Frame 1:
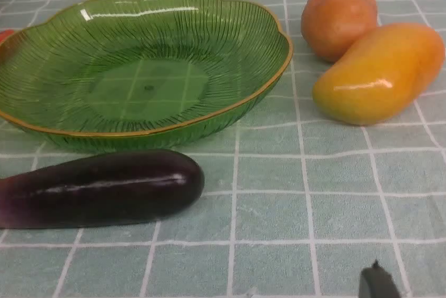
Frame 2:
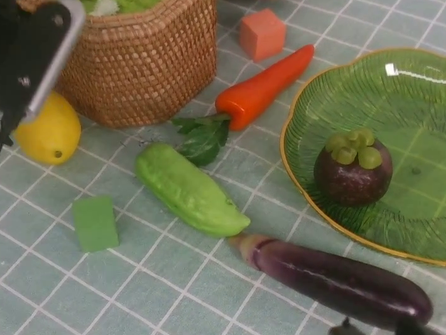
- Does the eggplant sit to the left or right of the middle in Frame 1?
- Left.
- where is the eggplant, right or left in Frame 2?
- Right.
